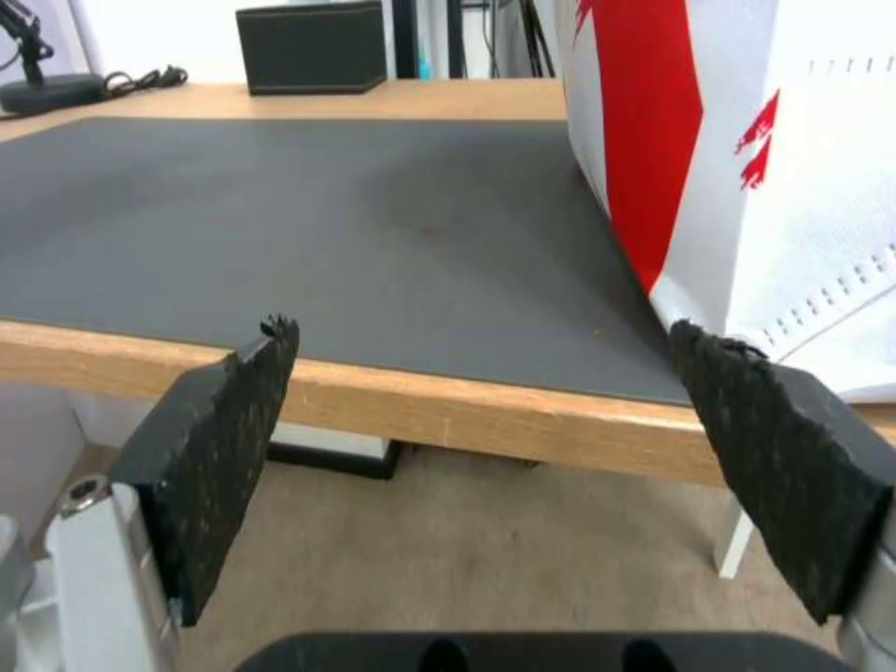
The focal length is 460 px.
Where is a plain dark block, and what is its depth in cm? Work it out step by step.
Pixel: (313, 48)
Opposite edges: (243, 53), (383, 46)
Size in pixels = sqrt((383 - 243)^2 + (53 - 46)^2) = 140 px
Actual size ≈ 22.3 cm
Distance = focal length * actual size / size in pixels = 460 * 22.3 / 140 = 73.3 cm
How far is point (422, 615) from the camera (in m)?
0.986
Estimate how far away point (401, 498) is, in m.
1.201
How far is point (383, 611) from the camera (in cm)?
99.7
